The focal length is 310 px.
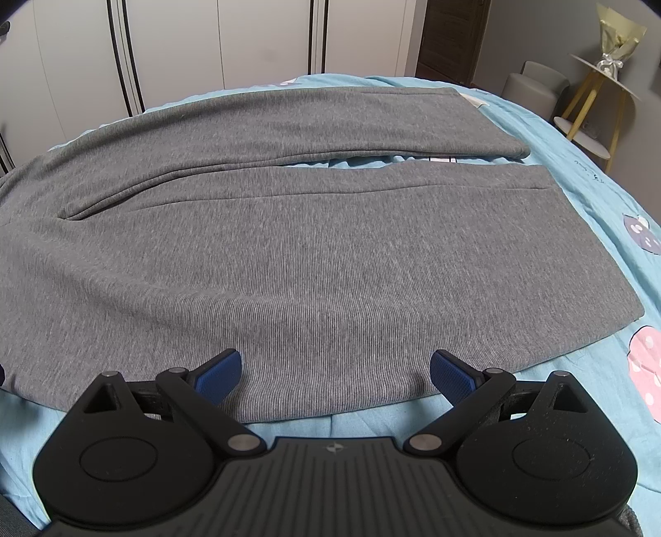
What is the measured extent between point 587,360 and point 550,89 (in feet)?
7.00

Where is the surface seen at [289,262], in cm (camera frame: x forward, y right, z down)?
(22.3, -3.4, -1.3)

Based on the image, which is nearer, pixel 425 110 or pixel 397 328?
pixel 397 328

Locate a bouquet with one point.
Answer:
(612, 58)

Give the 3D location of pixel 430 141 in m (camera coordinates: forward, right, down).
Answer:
(0.339, 0.115, -0.170)

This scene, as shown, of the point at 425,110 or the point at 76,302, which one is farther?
the point at 425,110

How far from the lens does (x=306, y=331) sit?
0.18m

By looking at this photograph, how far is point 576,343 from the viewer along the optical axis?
0.19 metres

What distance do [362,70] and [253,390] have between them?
161.5 cm

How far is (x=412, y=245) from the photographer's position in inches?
9.44

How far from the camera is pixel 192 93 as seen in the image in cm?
114.7

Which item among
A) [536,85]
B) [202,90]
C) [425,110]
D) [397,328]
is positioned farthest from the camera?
[536,85]

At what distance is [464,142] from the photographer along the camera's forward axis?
34.7 centimetres

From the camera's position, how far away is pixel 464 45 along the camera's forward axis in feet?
6.57

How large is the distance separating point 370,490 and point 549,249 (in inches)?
11.76

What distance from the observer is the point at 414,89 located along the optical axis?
476 mm

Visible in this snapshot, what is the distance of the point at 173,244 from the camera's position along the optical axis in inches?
9.19

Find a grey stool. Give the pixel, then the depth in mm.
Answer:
(533, 87), 1309 mm

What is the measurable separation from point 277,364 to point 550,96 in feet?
6.92
